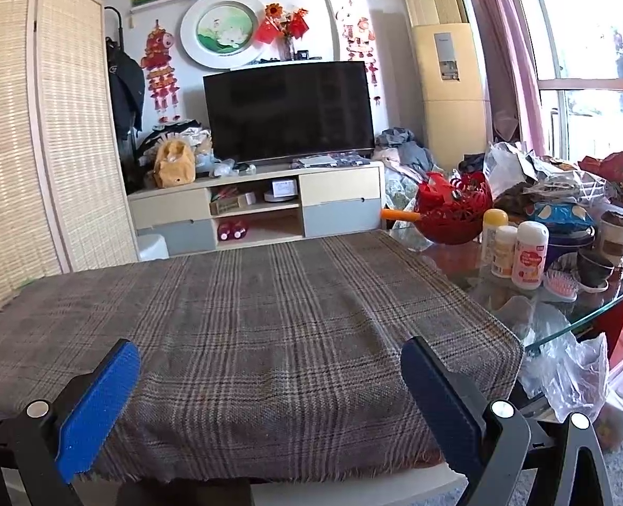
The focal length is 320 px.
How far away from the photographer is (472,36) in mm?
1501

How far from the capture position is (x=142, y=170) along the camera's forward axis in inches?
69.81

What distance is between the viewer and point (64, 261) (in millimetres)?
811

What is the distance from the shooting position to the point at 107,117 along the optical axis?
3.503ft

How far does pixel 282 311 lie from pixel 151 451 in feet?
0.90

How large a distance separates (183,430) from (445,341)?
12.61 inches

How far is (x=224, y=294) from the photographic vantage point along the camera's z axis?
1.799ft

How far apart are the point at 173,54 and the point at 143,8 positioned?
49.9 cm

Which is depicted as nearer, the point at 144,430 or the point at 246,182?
the point at 144,430

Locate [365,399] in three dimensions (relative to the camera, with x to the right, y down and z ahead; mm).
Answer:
(59, 148, 305)

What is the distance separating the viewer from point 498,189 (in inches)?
27.64

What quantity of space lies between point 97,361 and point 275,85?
1.97 meters

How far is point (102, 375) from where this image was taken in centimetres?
7.9

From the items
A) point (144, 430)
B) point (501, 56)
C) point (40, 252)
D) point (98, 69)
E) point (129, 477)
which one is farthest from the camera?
point (501, 56)

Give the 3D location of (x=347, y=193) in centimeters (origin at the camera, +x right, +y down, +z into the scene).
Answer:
(20.3, -32.6, 177.3)

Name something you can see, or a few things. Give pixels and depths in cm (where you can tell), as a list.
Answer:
- clear plastic bag (568, 375)
- pink hairbrush (561, 286)
- red openwork bowl (455, 217): 62.2 cm

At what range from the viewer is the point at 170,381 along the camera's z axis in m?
0.34

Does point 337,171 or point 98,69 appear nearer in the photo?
point 98,69
